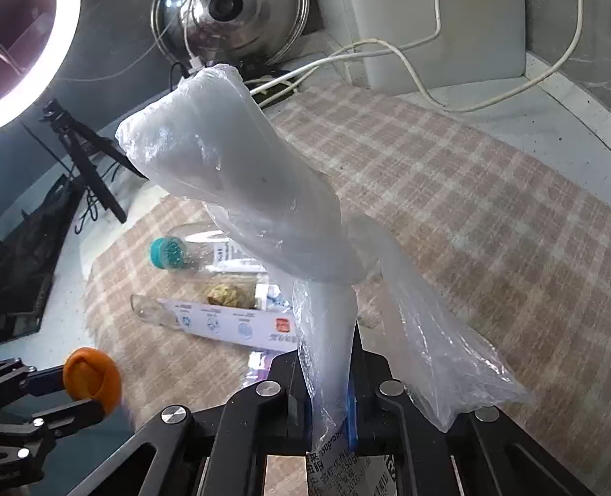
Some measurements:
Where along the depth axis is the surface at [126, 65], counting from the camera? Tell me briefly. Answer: Estimated at 19.3 inches.
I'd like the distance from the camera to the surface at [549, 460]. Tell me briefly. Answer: Maybe 1.5 inches.
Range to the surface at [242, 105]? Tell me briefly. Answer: Approximately 2.9 inches.
